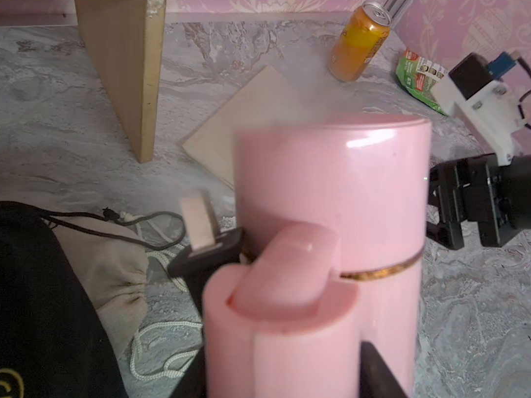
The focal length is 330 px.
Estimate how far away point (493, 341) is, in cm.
43.9
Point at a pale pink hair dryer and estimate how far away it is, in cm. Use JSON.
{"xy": [332, 190], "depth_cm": 8.1}
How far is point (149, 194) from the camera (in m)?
0.361
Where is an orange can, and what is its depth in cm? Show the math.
Position in the image: (365, 33)
Edges: (343, 30), (375, 53)
Size in the image = √((375 - 343)² + (53 - 30)²) = 39 px
Actual size ≈ 6.2 cm
Depth = focal length × actual size / size in the image = 330 × 6.2 / 39 = 52.5 cm
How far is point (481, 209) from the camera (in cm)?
25.6
